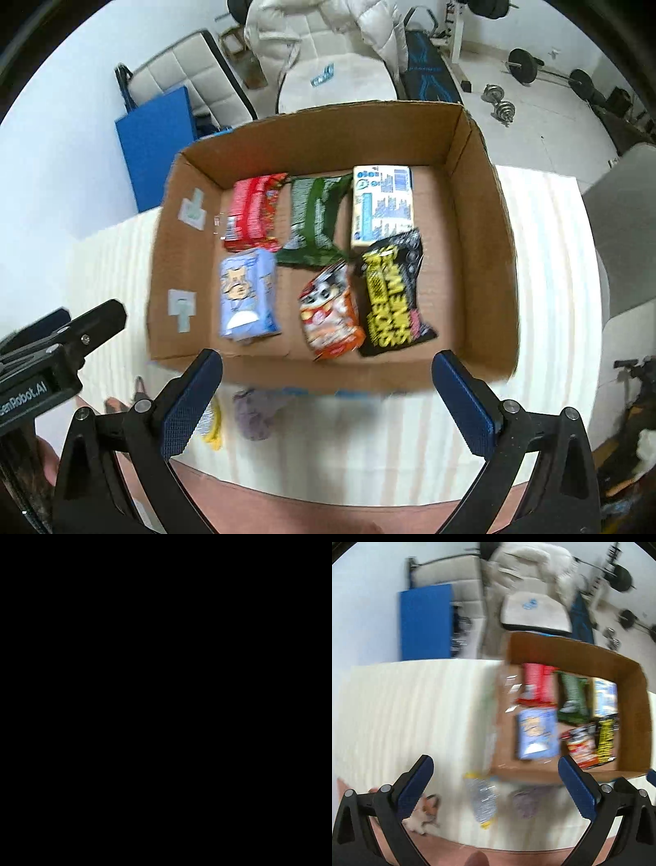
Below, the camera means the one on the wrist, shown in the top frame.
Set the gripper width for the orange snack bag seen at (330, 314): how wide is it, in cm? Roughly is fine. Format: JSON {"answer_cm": 5}
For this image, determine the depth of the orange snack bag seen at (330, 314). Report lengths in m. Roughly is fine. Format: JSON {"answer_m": 0.23}
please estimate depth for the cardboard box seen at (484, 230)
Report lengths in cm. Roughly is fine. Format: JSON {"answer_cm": 19}
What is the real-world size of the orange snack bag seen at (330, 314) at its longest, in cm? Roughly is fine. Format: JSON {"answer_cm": 8}
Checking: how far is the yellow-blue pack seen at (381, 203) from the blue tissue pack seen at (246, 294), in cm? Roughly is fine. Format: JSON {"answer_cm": 17}
